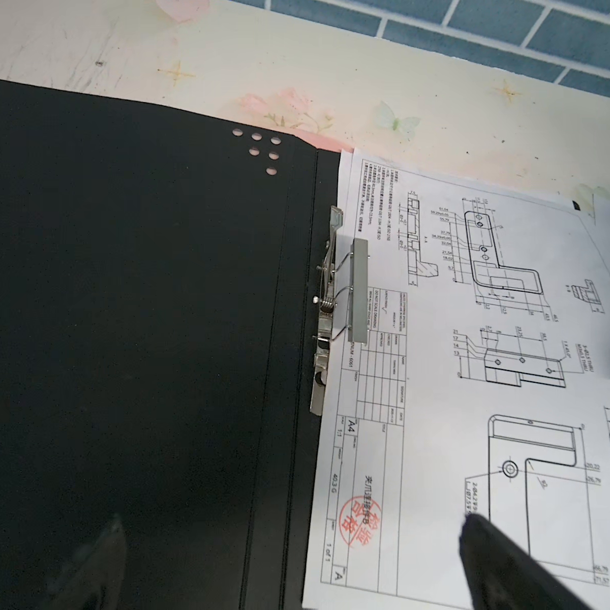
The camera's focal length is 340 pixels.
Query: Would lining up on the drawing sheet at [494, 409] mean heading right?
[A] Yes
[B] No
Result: A
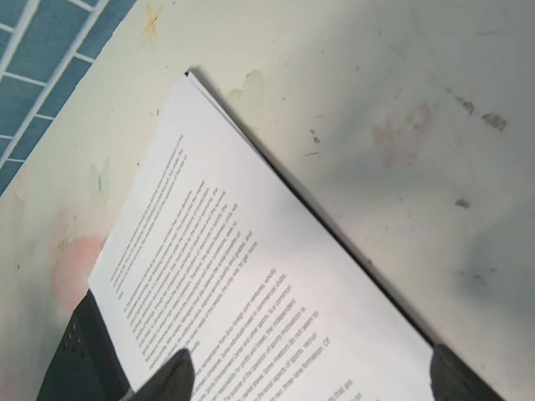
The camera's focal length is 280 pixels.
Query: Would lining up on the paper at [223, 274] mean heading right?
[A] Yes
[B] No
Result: B
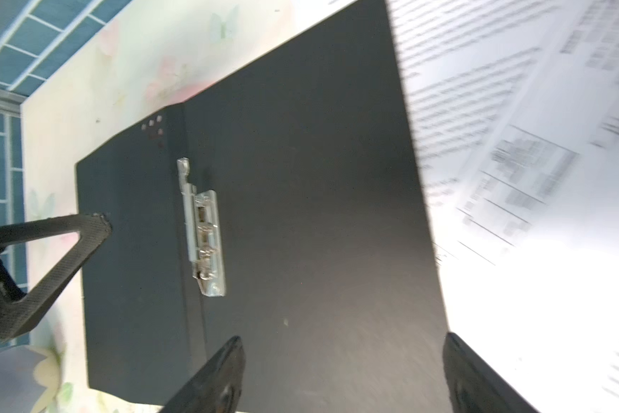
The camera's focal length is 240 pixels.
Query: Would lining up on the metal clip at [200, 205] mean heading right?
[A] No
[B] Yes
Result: A
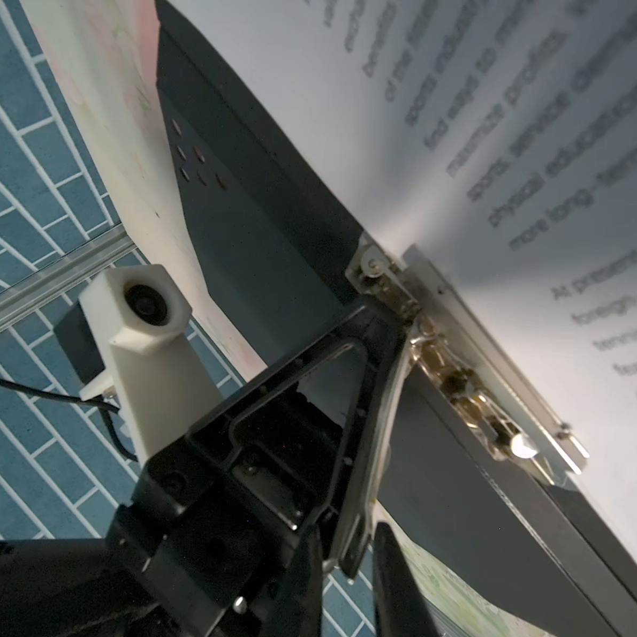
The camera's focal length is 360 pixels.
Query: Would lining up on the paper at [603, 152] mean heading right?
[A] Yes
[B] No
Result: A
